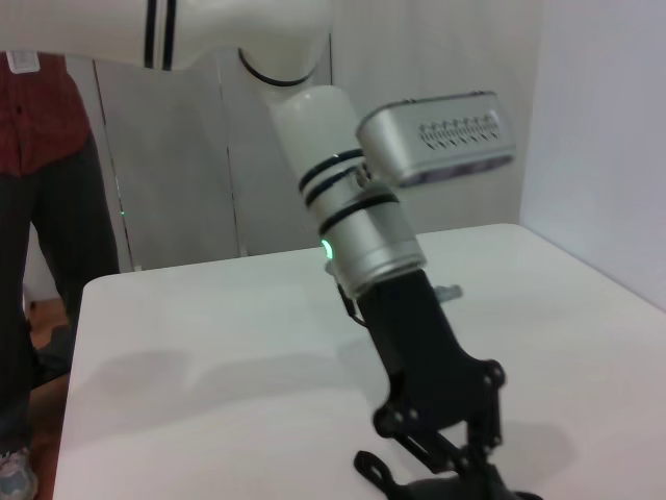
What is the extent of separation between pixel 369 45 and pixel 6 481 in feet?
4.45

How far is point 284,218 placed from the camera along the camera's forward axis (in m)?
2.02

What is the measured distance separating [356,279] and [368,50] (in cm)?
147.9

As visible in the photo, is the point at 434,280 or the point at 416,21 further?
the point at 416,21

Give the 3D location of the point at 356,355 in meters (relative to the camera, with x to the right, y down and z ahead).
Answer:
(0.015, 0.096, 0.584)

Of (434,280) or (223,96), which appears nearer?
(434,280)

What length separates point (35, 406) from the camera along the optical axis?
154.8cm

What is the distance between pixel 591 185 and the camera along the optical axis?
0.74 m

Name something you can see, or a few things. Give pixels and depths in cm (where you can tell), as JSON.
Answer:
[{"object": "rag", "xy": [432, 491]}, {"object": "person", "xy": [42, 229], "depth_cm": 130.9}]

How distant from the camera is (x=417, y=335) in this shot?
37.2cm

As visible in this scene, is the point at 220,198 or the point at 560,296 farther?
the point at 220,198

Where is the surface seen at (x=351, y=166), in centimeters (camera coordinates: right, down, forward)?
(0.7, -5.4, 39.4)

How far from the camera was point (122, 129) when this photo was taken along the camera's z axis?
5.786 feet

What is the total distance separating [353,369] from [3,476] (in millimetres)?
1054

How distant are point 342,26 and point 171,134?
61.1 centimetres

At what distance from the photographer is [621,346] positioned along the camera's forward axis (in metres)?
0.60

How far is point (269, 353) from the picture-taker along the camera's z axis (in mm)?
592

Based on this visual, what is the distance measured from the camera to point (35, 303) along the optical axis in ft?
6.58
